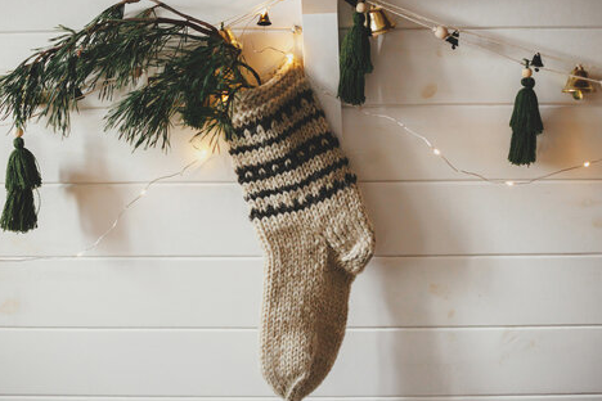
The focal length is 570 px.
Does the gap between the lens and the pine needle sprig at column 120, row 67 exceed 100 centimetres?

No.

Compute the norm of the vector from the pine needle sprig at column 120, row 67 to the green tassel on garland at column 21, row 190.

I get 21.3 centimetres.

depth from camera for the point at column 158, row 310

I'd estimate 82.6 centimetres.

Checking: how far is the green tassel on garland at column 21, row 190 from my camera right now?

It's 74.8 centimetres away.

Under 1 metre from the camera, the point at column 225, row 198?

Yes.

